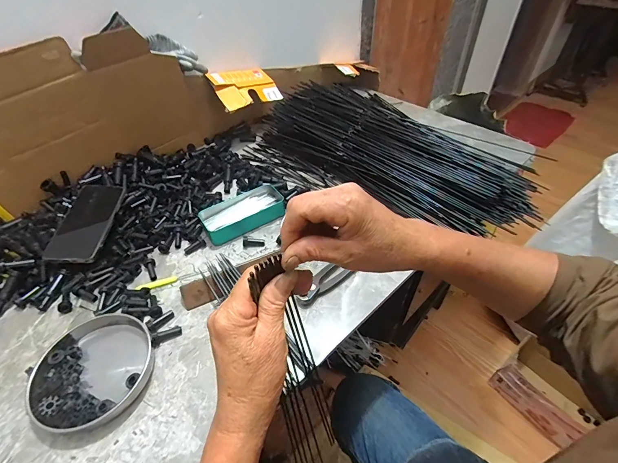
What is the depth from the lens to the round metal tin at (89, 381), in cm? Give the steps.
Edge pixels: (28, 416), (150, 335)
Real size across the line of sight ≈ 18.5 cm
Apparent size = √((150 − 28)² + (416 − 335)²) = 146 px
Focal length ≈ 320 px
Distance = focal length × real size ÷ apparent size = 320 × 18.5 ÷ 146 = 40.5 cm
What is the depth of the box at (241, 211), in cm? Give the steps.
Edge pixels: (205, 232), (284, 197)
Real size across the line of sight ≈ 16.0 cm
Apparent size = √((284 − 205)² + (232 − 197)²) = 86 px
Distance = focal length × real size ÷ apparent size = 320 × 16.0 ÷ 86 = 59.5 cm
